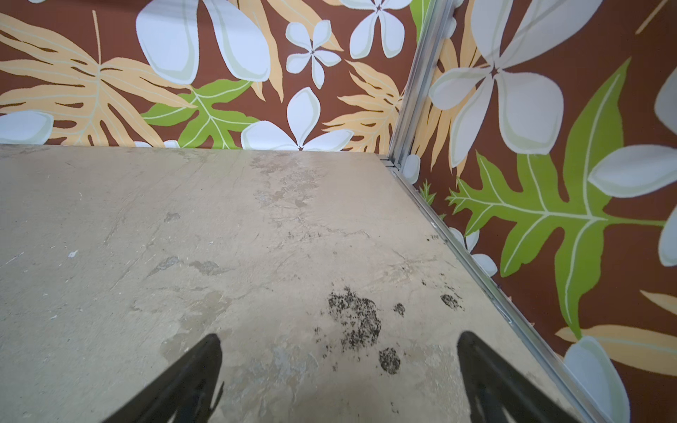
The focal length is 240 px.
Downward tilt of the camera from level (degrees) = 37
